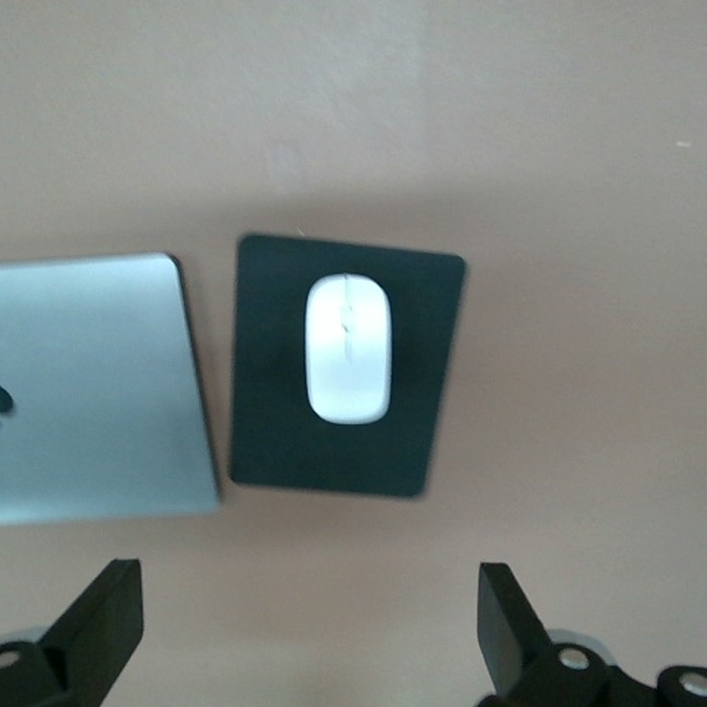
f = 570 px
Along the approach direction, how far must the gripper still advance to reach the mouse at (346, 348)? Approximately 0.257 metres.
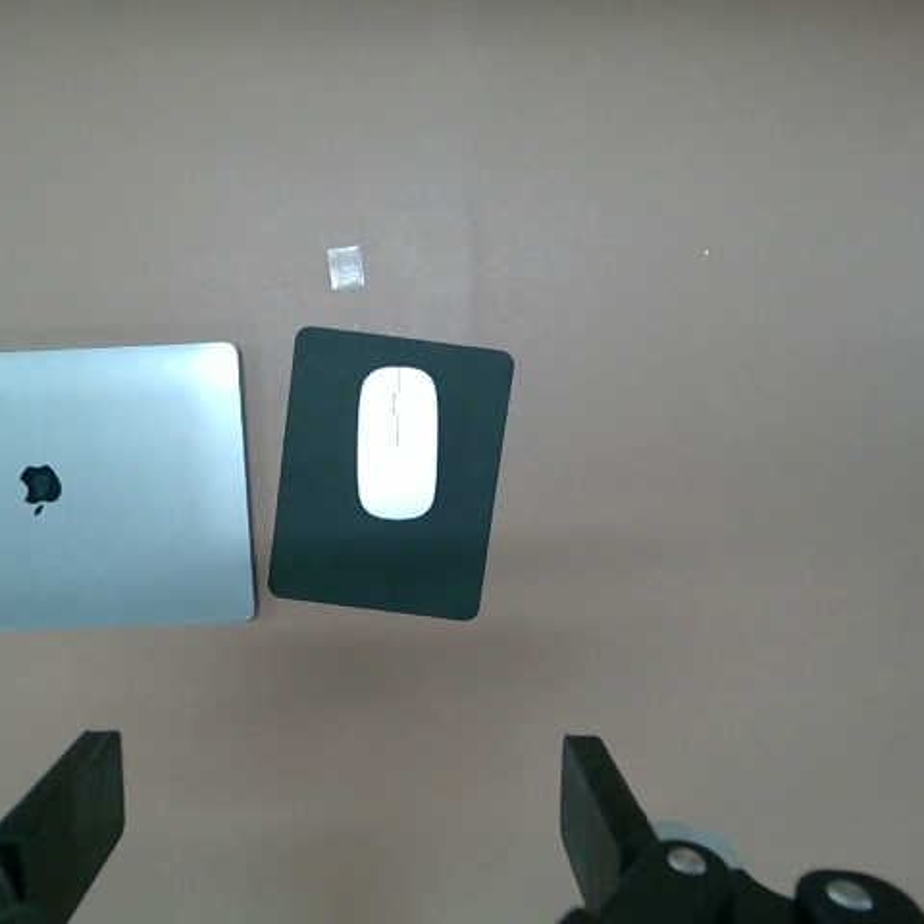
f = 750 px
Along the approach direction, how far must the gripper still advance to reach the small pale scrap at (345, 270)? Approximately 0.398 metres.
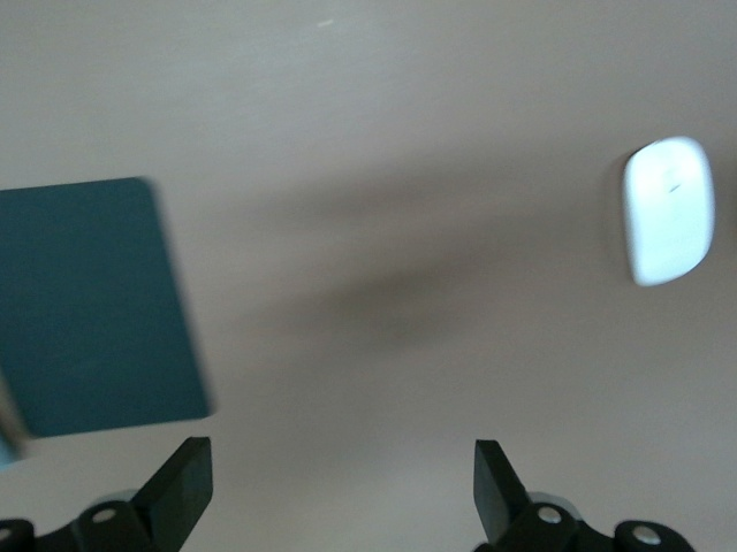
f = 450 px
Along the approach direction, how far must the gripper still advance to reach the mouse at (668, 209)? Approximately 0.178 metres.
